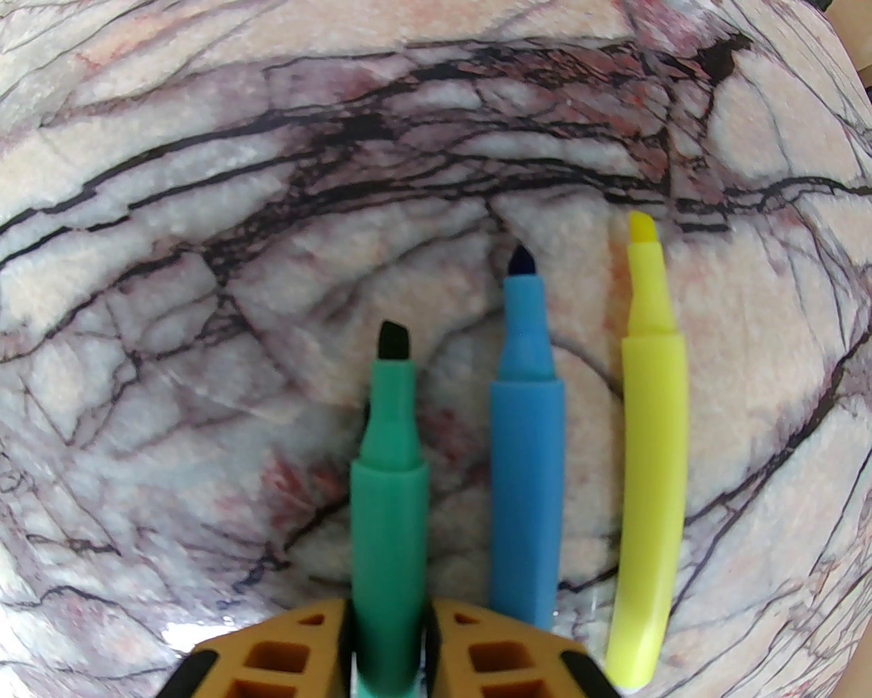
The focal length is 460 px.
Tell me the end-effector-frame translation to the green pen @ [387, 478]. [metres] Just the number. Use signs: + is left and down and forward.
0.003, -0.029, 0.002
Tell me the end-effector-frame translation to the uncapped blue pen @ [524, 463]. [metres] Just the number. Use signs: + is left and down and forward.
-0.022, -0.030, 0.004
